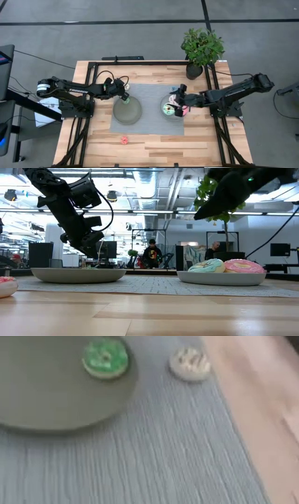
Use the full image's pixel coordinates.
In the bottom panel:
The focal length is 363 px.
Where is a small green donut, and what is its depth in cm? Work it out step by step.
Position in the image: (106, 356)
Opposite edges: (82, 358), (129, 358)
Apparent size = 129 - 82 = 47 px
Real size: about 4.9 cm
Distance = focal length * real size / apparent size = 363 * 4.9 / 47 = 37.8 cm
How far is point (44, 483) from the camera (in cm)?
30.0
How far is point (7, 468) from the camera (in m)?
0.301
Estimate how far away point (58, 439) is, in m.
0.332
